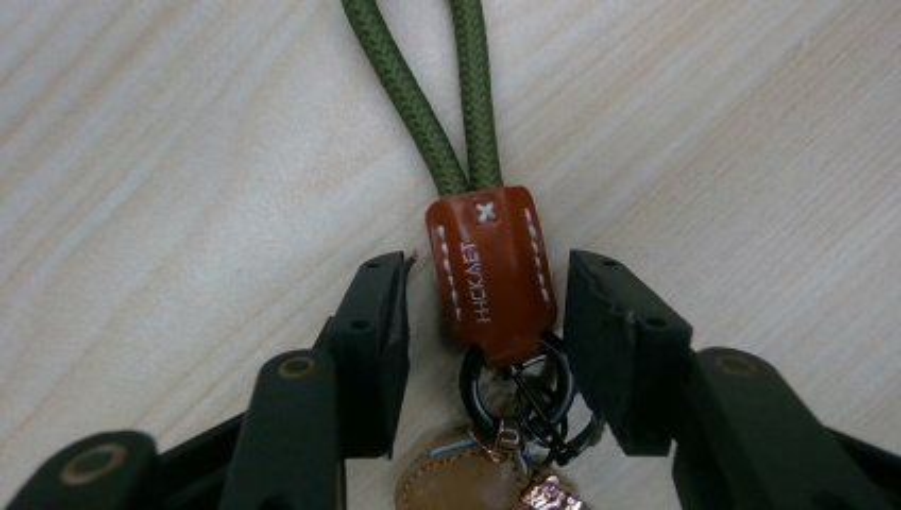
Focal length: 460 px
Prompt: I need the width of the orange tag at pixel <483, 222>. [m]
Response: 0.023 metres

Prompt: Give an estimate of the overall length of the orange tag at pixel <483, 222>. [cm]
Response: 3.7 centimetres

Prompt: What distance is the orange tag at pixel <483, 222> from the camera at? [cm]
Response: 9.8 centimetres

